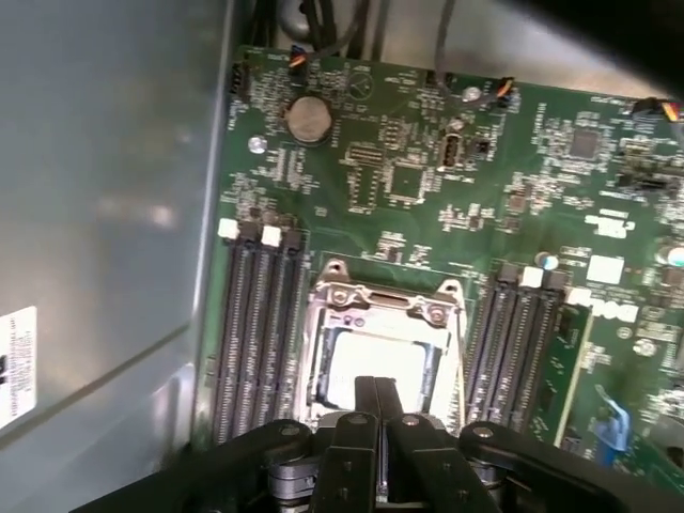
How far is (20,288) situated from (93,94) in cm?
5.4

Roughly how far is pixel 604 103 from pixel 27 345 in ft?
0.747

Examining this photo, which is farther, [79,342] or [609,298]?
[609,298]

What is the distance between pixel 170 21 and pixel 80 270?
0.089 metres

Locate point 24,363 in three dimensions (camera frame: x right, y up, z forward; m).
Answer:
(-0.083, -0.027, 0.109)

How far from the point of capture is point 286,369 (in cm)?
21.3

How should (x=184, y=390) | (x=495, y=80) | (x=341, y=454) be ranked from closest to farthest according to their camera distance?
1. (x=341, y=454)
2. (x=495, y=80)
3. (x=184, y=390)

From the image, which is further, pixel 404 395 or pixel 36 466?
pixel 404 395

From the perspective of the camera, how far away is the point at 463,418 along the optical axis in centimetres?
20.4

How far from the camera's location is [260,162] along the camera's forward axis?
0.201 metres

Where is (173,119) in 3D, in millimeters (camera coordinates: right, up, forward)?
(-64, 54, 160)

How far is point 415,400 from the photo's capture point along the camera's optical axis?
202mm

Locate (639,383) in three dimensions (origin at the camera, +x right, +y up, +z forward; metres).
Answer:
(0.140, -0.057, 0.197)

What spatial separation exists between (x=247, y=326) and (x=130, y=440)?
6.9 centimetres

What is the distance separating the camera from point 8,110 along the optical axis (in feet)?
0.290

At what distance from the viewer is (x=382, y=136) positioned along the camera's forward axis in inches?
7.61

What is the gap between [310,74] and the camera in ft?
0.633

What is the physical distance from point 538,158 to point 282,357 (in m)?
0.152

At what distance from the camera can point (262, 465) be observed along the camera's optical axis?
0.100 m

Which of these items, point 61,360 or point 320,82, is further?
point 320,82

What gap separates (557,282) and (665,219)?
61 millimetres

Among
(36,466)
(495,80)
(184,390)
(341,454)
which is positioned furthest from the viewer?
(184,390)

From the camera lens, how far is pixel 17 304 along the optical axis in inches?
4.08
